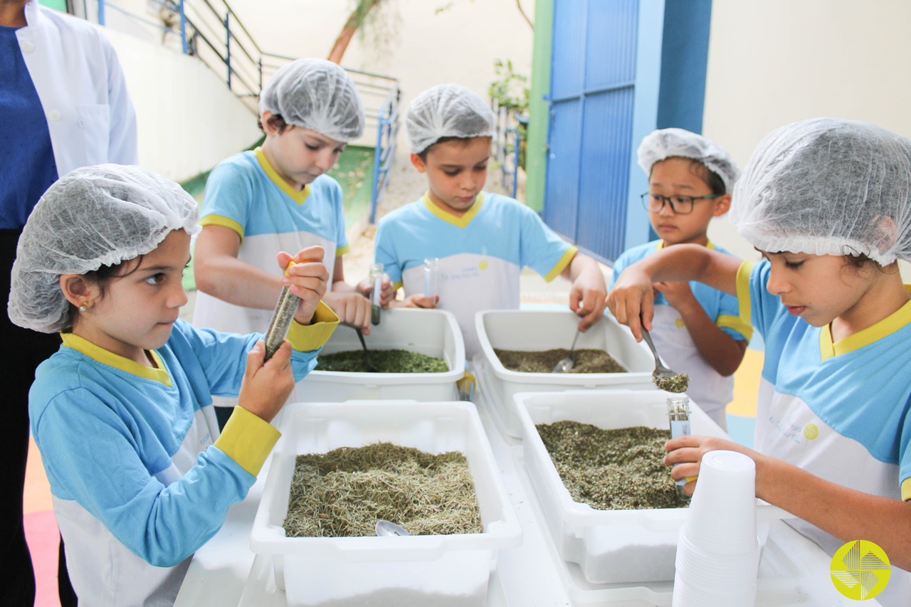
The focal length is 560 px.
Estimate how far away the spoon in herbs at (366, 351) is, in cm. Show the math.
Edges: (354, 328), (374, 372)
Actual size ≈ 10.4 cm
Apparent size = √((374 - 354)² + (372 - 328)²) = 48 px
Distance from the camera = focal length · actual size / apparent size = 560 · 10.4 / 48 = 121.3 cm
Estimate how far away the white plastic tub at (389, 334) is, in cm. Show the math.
Edges: (289, 399), (457, 398)
Actual size ≈ 29.8 cm
Apparent size = √((457 - 289)² + (399 - 398)²) = 168 px
Distance from the camera = focal length · actual size / apparent size = 560 · 29.8 / 168 = 99.3 cm
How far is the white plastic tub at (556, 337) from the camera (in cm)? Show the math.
Edges: (476, 373), (651, 373)
Actual size ≈ 38.2 cm
Apparent size = 651 - 476 = 175 px
Distance from the camera = focal length · actual size / apparent size = 560 · 38.2 / 175 = 122.2 cm
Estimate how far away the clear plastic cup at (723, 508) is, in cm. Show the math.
Edges: (718, 450), (718, 554)
Actual size ≈ 8.1 cm
Apparent size = 554 - 450 = 104 px
Distance from the camera = focal length · actual size / apparent size = 560 · 8.1 / 104 = 43.6 cm
